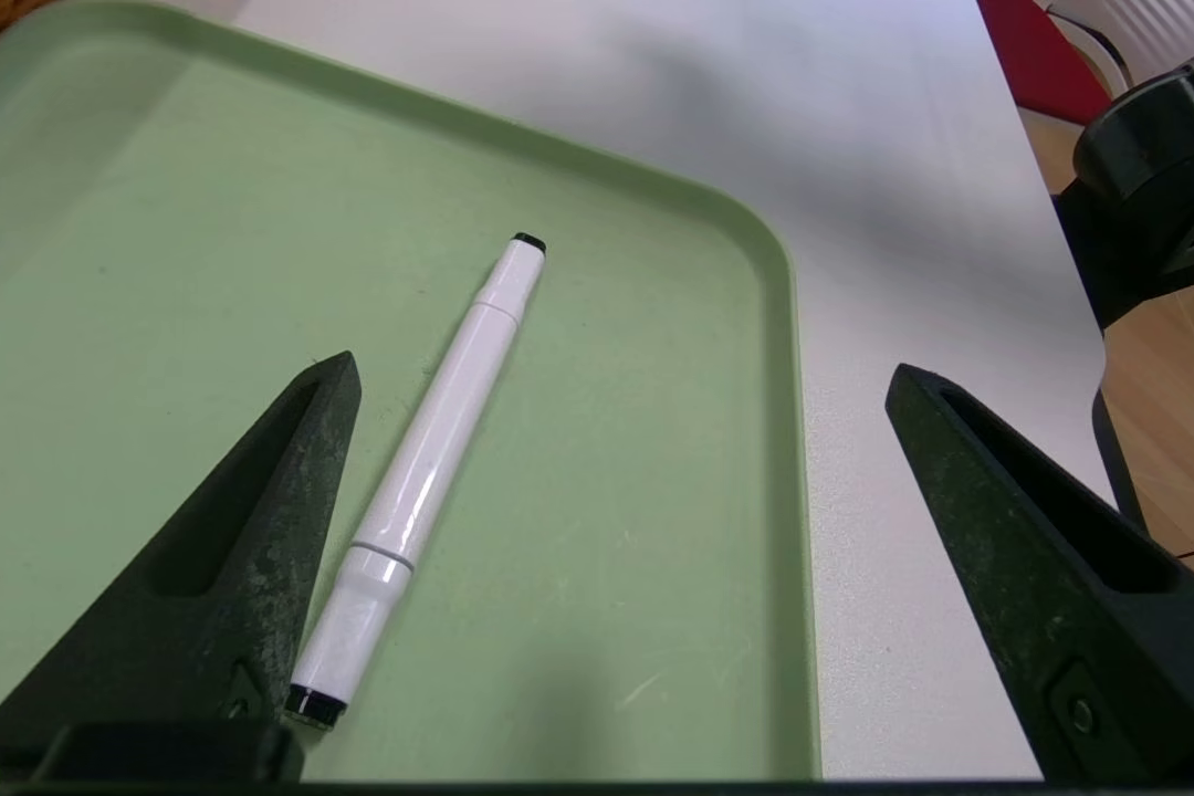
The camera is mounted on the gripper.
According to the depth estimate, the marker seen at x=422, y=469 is 18 centimetres from the camera.
